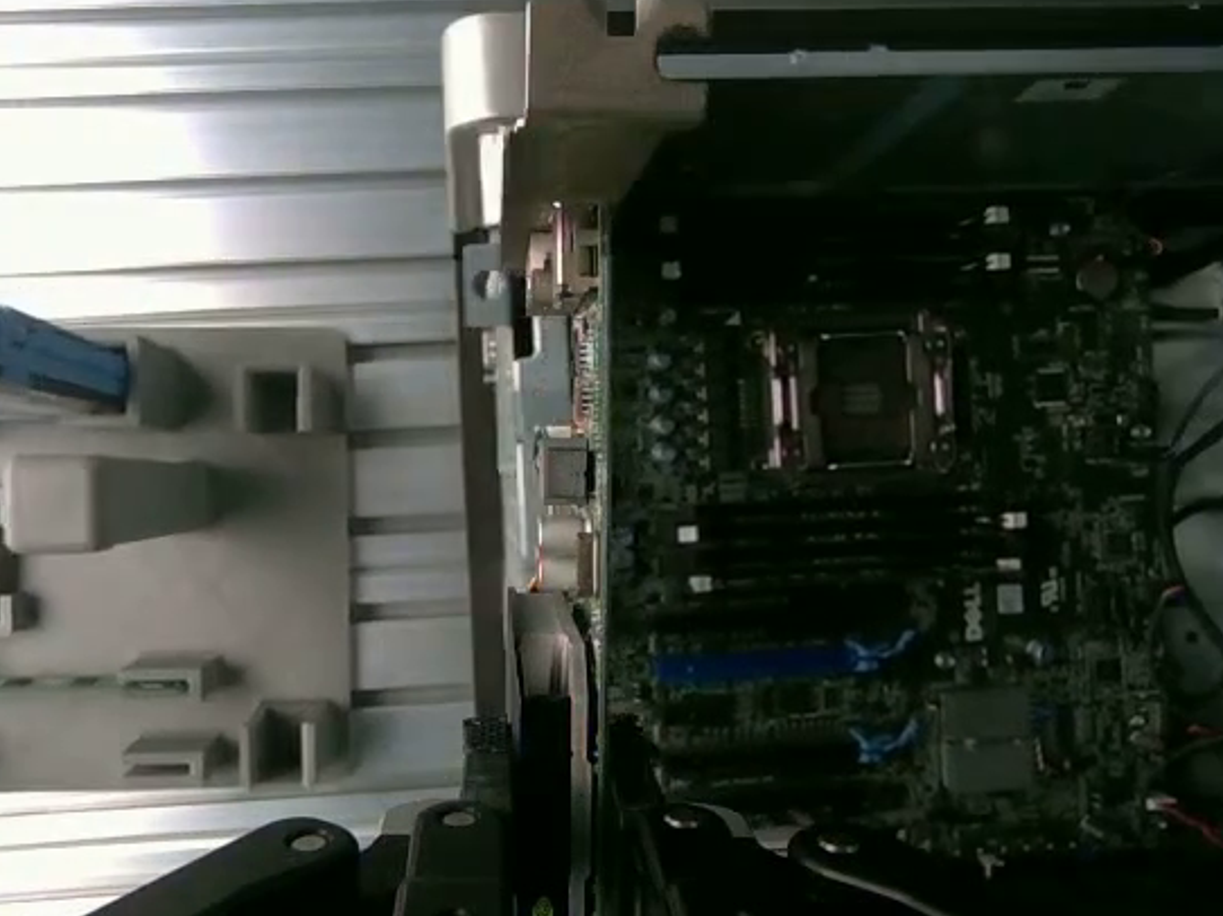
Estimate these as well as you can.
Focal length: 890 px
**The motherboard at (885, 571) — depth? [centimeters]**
About 40.2 centimeters.

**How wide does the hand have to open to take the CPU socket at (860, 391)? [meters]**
Best guess: 0.086 meters.

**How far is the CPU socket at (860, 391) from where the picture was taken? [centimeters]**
40.1 centimeters from the camera.

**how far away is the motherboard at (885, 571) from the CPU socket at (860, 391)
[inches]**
Around 3.3 inches.

